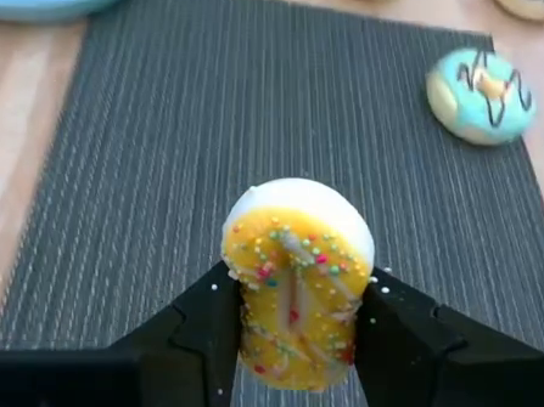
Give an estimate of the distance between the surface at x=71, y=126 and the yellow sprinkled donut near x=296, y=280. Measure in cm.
About 22.6 centimetres

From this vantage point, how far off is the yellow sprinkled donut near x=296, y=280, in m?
About 0.083 metres

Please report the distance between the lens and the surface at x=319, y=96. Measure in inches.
About 12.1 inches

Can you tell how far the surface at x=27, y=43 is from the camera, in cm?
About 27.1 centimetres

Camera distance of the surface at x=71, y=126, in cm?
About 25.0 centimetres

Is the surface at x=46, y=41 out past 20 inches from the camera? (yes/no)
No

